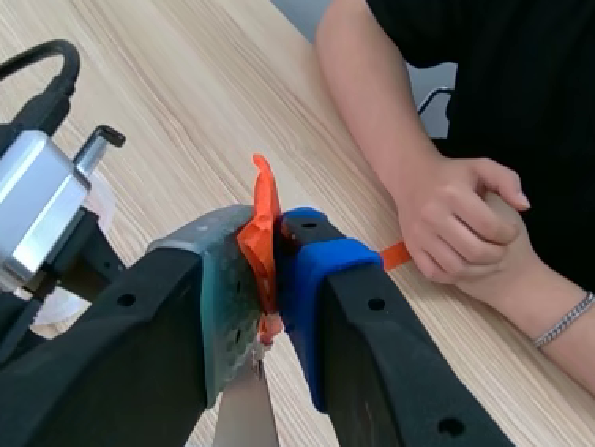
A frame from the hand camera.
Is the camera closer to pixel (366, 346) than to pixel (108, 56)?

yep

hey which is further back, pixel (40, 160) or pixel (562, 155)

pixel (562, 155)

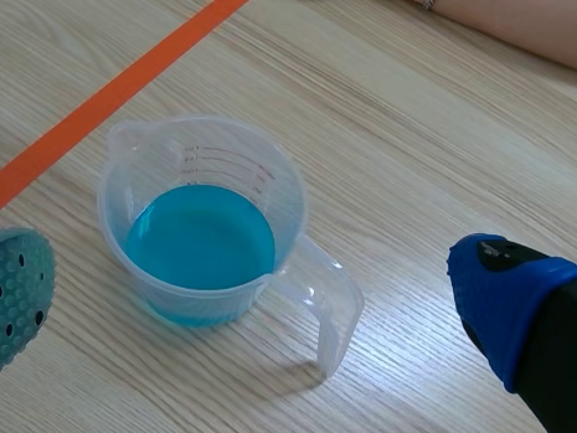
Is the camera closer to pixel (460, 302) than to pixel (129, 302)?

yep

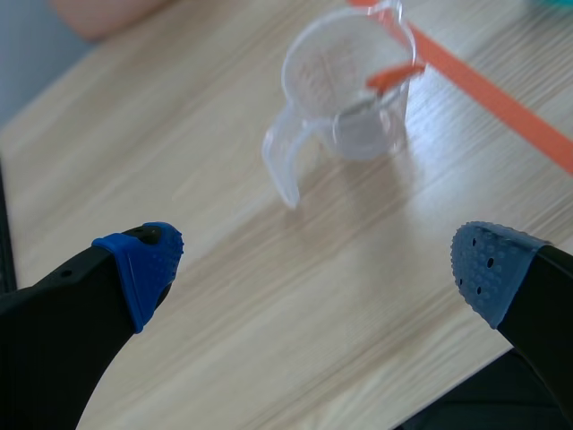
Is the camera closer to pixel (55, 159) than to pixel (343, 335)?

nope

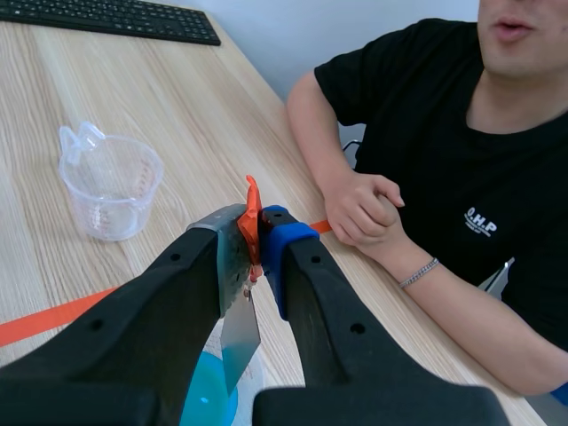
Is the camera closer to the empty cup seen at (111, 181) than to pixel (516, 163)?

yep

